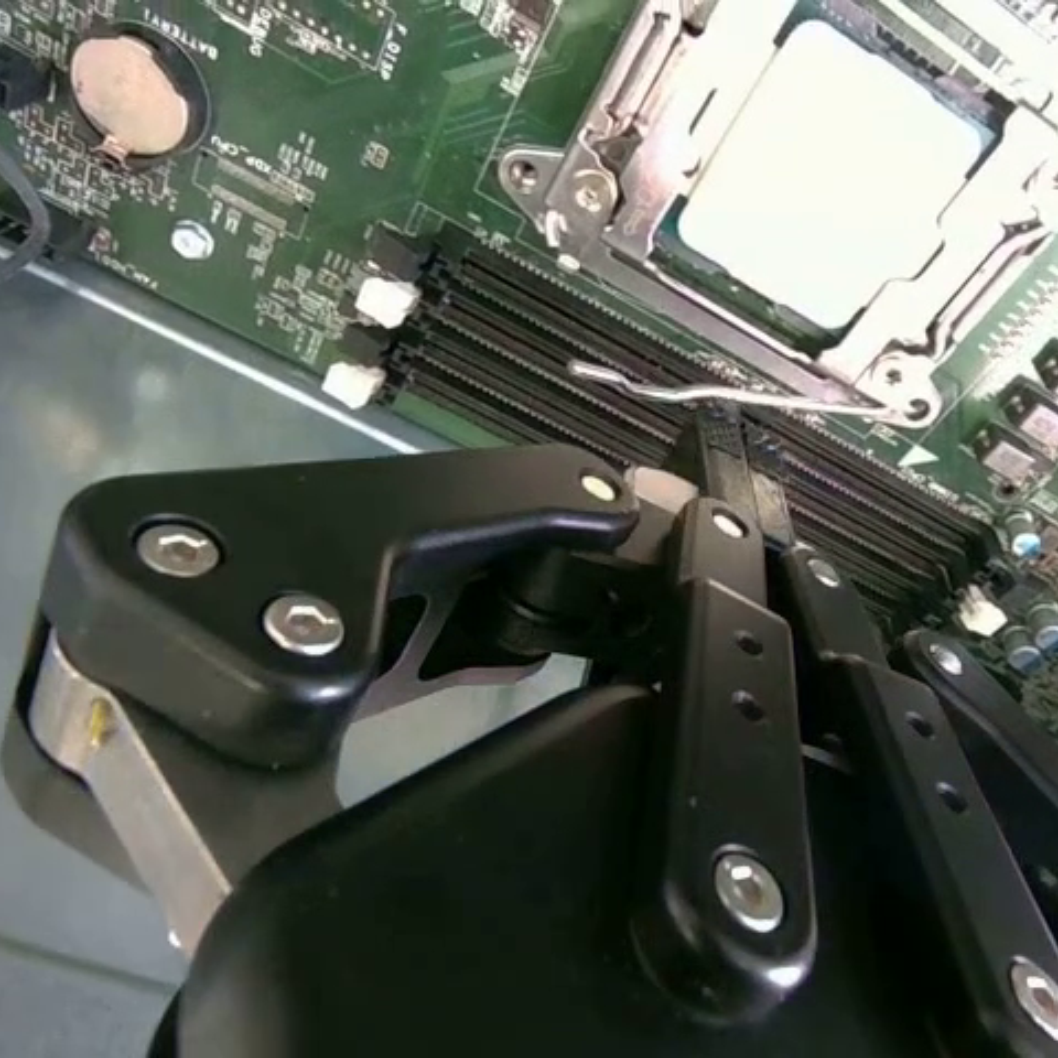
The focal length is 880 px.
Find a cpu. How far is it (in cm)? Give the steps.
Pixel: (834, 166)
Edges: (765, 295), (903, 74)
Apparent span = √((903 - 765)² + (295 - 74)²) = 261 px
True span ≈ 4.3 cm
Distance from the camera = focal length × true span / apparent span = 880 × 4.3 / 261 = 14.5 cm
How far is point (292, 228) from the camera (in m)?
0.17
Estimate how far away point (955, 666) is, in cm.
11.7
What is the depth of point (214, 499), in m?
0.08
